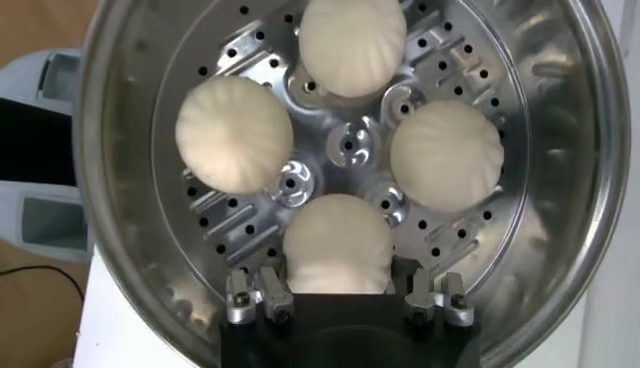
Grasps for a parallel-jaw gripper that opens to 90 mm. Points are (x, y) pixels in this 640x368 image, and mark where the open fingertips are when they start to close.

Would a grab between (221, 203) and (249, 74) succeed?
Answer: Yes

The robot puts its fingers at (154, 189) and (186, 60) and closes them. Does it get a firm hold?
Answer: No

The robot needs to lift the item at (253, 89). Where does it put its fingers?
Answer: [[196, 189], [280, 86]]

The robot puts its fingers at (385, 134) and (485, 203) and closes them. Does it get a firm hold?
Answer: Yes

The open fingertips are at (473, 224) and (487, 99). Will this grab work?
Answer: No

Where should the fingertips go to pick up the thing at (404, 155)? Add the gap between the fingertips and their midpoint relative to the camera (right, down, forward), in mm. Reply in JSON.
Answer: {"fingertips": [[423, 95], [456, 220]], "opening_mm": 90, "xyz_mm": [81, -19, 228]}

